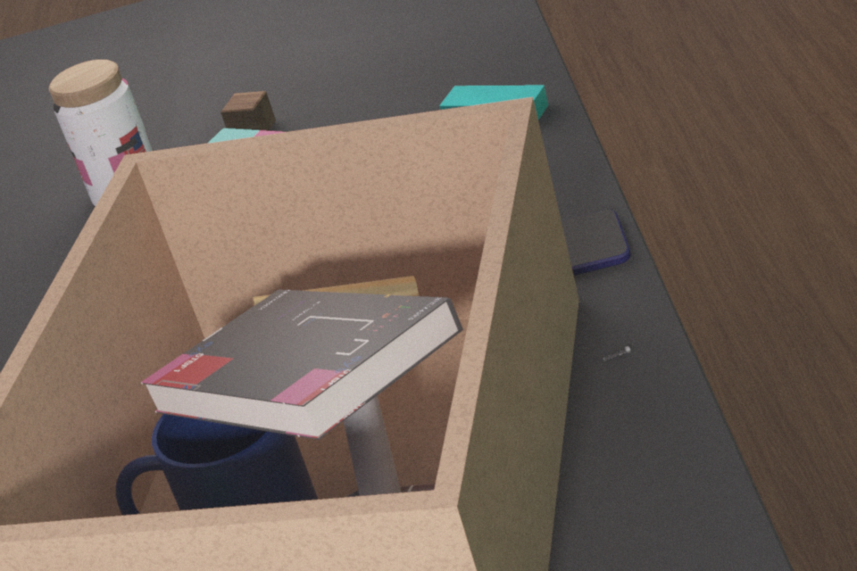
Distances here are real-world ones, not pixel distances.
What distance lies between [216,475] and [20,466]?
0.376ft

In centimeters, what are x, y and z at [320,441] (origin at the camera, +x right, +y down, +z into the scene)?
(-7.4, 10.7, 110.9)

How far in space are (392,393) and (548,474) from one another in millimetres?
177

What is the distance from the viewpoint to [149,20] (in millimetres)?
1826

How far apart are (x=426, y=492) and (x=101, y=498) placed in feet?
1.098

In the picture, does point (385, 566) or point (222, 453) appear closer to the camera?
point (385, 566)

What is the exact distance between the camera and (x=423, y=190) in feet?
3.698

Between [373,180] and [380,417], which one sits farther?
[373,180]

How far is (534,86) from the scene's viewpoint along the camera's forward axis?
56.18 inches

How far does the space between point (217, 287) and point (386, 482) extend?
29.9cm

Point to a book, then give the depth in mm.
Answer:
[303, 359], 923 mm

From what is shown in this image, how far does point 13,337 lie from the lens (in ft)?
4.349

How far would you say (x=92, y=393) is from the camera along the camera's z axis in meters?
1.043

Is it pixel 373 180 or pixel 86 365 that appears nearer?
pixel 86 365

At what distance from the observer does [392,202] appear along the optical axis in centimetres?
113.6

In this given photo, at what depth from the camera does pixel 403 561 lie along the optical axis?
2.599 feet

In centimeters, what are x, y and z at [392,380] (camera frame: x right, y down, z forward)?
(-2.0, 5.3, 90.3)

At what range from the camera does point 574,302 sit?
3.798ft

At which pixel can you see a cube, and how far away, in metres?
[249, 111], 1.496 metres
